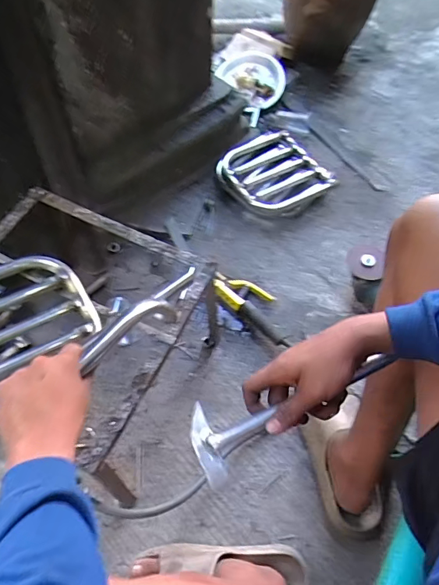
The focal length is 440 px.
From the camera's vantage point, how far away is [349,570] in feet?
2.52

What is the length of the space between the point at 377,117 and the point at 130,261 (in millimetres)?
907

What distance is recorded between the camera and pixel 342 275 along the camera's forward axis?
1.07 metres

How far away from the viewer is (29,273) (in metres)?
0.72

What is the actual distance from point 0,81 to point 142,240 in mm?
352

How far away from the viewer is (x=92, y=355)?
1.618 ft

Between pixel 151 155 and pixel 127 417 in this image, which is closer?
pixel 127 417

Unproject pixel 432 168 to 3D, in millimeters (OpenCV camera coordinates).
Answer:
(623, -363, 1274)

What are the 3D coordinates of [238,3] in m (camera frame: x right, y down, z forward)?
(0.072, -1.098, 1.657)

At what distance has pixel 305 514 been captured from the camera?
809mm

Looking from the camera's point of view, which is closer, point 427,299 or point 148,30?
point 427,299

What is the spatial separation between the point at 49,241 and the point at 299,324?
62.1cm

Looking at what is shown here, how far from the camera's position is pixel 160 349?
65.5 cm

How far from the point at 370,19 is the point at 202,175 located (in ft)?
3.18

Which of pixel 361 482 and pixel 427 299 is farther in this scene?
pixel 361 482

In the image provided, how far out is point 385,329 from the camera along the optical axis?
446 millimetres

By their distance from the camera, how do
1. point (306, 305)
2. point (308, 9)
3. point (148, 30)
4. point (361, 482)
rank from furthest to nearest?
point (308, 9) > point (306, 305) > point (148, 30) > point (361, 482)

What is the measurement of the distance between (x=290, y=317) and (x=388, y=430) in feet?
1.23

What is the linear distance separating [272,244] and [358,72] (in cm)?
79.4

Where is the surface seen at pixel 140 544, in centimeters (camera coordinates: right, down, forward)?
(-14.0, 44.9, 77.6)

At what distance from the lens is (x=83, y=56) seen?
842mm

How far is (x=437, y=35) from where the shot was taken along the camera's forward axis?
1.65 meters

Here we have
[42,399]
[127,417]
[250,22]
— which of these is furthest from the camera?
[250,22]
